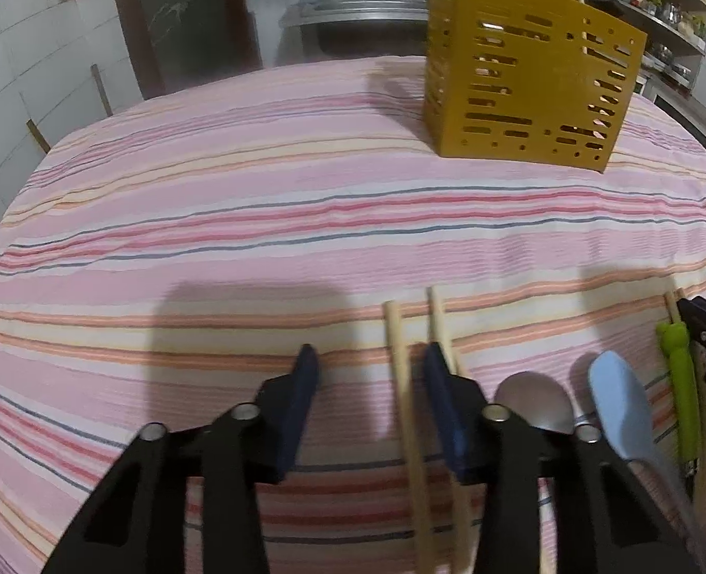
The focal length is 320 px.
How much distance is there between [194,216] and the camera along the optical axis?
0.18 m

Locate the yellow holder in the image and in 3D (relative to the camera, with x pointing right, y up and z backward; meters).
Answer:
[530, 95], at (0.113, 0.123, -0.155)

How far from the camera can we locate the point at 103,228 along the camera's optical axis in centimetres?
17.7

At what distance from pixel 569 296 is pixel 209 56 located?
65.16 inches

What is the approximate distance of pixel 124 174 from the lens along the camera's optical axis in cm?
21.3

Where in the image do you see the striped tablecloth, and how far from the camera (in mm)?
[265,212], 173 mm

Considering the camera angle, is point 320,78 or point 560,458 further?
point 320,78

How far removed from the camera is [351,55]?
2.745 feet

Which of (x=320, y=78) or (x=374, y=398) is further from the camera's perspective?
(x=320, y=78)

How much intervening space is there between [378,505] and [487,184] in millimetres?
180

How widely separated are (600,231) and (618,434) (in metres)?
0.12

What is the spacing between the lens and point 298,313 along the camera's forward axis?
0.14 meters

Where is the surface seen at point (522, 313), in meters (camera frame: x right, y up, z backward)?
(0.076, -0.013, -0.129)

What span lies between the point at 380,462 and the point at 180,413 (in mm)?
83

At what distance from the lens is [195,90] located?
1.012ft

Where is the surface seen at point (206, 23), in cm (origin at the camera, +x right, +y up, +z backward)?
(-68.7, 116.7, -95.3)

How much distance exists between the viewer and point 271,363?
4.94 inches

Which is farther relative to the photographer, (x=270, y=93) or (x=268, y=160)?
(x=270, y=93)

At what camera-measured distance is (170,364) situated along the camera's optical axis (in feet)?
0.41
